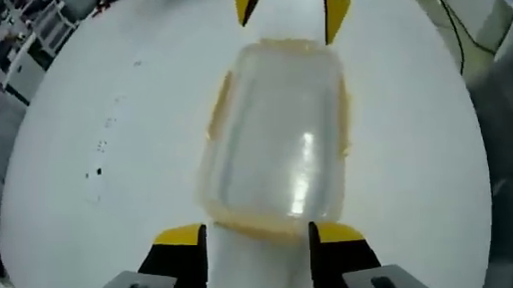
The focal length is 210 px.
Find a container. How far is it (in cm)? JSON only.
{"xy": [271, 170], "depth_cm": 22.6}
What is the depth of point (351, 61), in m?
0.280
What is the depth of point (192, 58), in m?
0.324
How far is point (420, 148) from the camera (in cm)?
20.8
